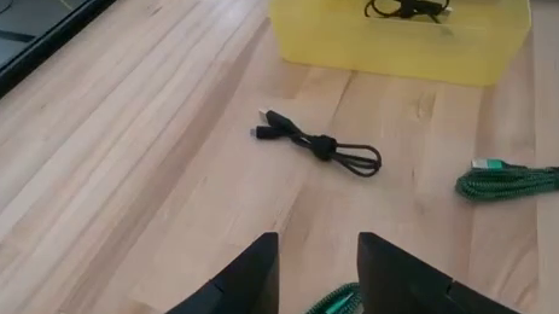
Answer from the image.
Query: Estimate the distance between the fingertips and the yellow bin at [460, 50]. Roughly is fine. Spell it out.
Result: thirty-five centimetres
